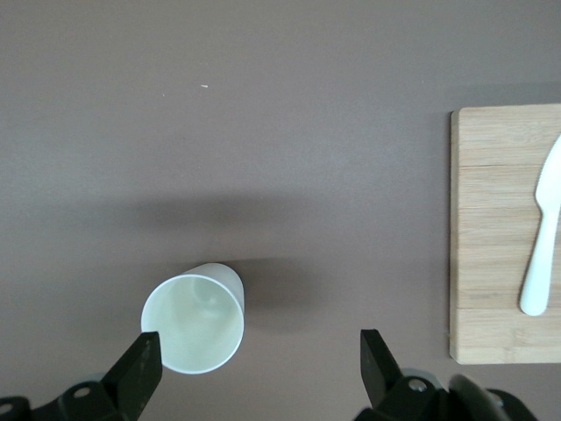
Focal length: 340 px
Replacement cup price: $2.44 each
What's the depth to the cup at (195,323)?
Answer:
11.8 inches
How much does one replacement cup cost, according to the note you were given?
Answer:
One replacement cup costs $2.44.
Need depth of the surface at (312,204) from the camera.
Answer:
12.6 inches
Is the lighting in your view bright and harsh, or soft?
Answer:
The lighting is fairly soft, with blurry-edged shadows on the surface.
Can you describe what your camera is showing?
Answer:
I see a pale cup on a plain grey surface, a light wooden board with a pale knife or spreader on it at the right, and black gripper fingers along the bottom edge.
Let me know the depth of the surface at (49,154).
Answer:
12.6 inches
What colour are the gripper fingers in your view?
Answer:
The gripper fingers are black.
